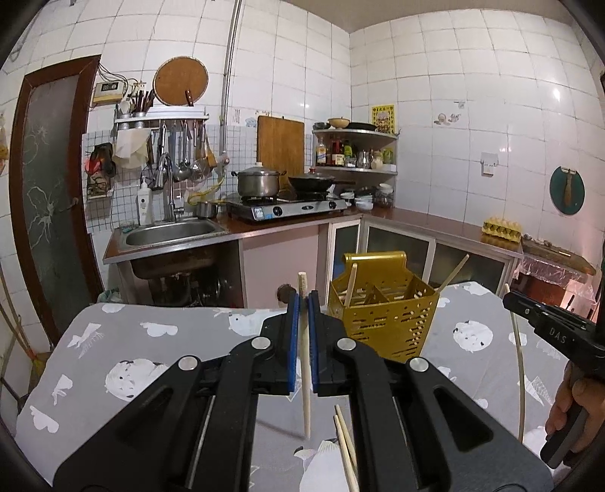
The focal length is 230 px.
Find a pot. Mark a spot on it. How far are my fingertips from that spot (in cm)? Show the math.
Where the fingertips would meet: pixel (302, 302), depth ≈ 13.1 cm
Pot: pixel (261, 184), depth ≈ 124.8 cm
Ahead = object depth − fingertip depth = 124.8 − 13.1 = 111.7 cm
Right of the fingertips ≈ -22.5 cm
Down from the fingertips ≈ -34.8 cm
Straight-line distance = √(ahead² + right² + down²) = √(111.7² + (-22.5)² + (-34.8)²) = 119.1 cm
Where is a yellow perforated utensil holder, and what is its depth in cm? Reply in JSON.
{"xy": [382, 314], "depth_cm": 27.7}
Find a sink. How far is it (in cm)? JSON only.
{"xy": [170, 233], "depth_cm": 103.2}
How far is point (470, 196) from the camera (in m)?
1.428
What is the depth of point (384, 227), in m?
1.466
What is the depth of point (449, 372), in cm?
27.7
